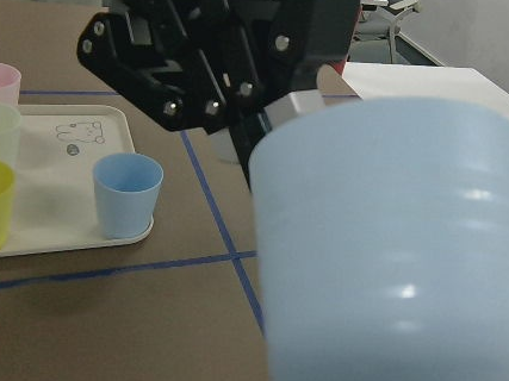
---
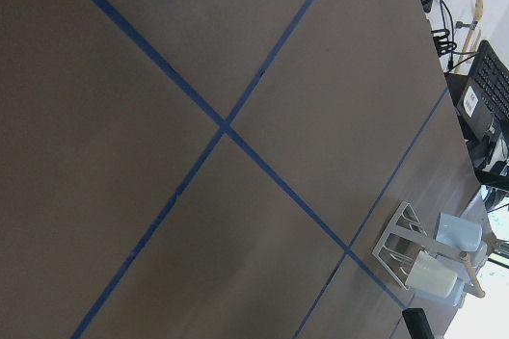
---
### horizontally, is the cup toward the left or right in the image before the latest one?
Left.

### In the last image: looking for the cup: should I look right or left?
Right.

